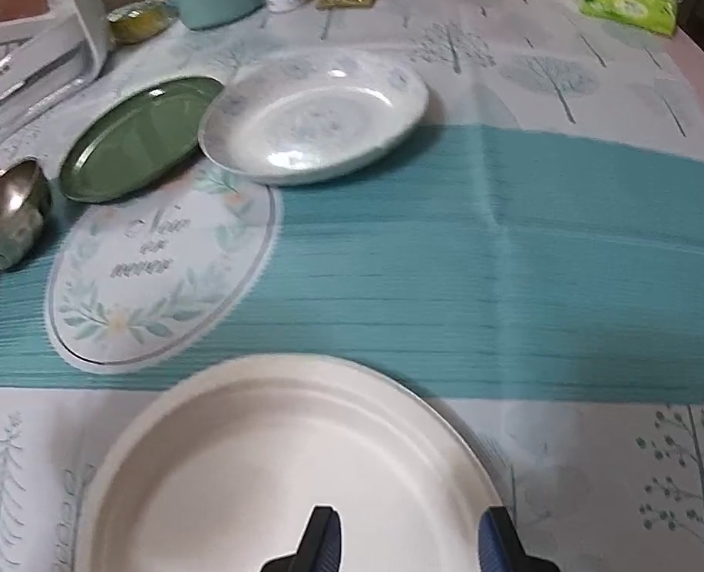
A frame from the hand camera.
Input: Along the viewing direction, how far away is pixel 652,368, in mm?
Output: Approximately 225 mm.
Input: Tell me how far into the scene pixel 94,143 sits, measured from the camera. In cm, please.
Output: 41.4 cm from the camera.
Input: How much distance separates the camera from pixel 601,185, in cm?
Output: Somewhere near 30.8 cm.
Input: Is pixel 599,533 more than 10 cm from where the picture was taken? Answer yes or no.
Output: Yes.
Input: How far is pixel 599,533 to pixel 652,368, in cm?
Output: About 10.1 cm.
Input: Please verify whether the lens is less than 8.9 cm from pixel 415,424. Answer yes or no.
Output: No.
